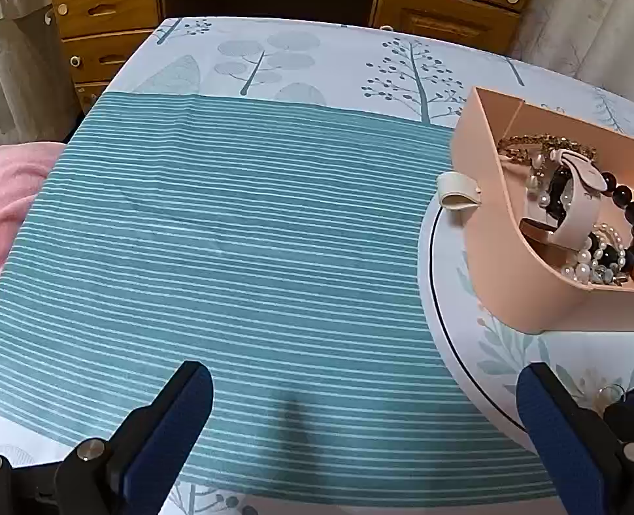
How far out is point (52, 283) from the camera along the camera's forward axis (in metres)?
0.179

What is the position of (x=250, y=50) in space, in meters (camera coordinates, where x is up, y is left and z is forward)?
(0.168, 0.058, 0.295)

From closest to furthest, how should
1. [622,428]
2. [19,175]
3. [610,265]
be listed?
1. [622,428]
2. [610,265]
3. [19,175]

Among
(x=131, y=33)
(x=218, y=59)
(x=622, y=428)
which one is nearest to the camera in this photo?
(x=622, y=428)

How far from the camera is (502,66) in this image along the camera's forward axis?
1.042 feet

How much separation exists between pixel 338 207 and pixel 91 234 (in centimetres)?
13.8

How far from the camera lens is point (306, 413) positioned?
0.511ft

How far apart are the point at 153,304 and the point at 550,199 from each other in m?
0.223

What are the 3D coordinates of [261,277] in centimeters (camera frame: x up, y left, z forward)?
(-0.9, 2.6, 18.7)

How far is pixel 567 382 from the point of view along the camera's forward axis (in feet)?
0.538

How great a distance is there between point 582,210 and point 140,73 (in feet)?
1.032

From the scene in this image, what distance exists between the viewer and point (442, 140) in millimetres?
249

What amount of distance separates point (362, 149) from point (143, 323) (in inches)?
6.22

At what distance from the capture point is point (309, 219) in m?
0.207

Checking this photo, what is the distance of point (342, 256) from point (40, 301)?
0.528 ft

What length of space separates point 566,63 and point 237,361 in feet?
2.576

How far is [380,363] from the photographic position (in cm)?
16.8

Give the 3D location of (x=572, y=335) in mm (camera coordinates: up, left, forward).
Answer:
(-42, -133, 178)

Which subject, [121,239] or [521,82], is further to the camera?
[521,82]

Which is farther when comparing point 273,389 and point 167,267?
point 167,267

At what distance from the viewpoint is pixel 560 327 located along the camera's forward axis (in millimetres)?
173

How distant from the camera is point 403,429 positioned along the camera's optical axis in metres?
0.153

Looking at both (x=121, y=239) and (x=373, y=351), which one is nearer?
(x=373, y=351)
